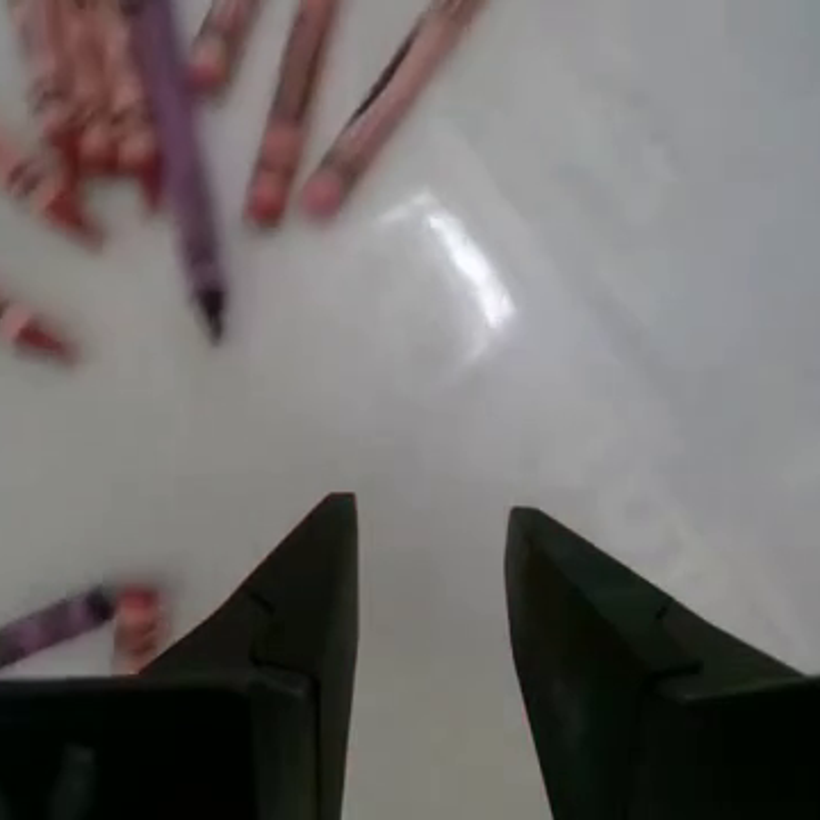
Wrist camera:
If the jaws kept going straight ahead, would they pass within 0.02 m of the pink crayon seen at (329, 183)? -> No
quick check: the purple crayon seen at (158, 42) left or right of the tool tip -> Left
How far should I advance the hand so its fingertips are level with the purple crayon seen at (158, 42) (metres)? A rough figure will do. -> 0.10 m
Checking: how far is the pink crayon seen at (329, 183) from my camera right now (metres)? A rough figure will do. -> 0.17 m
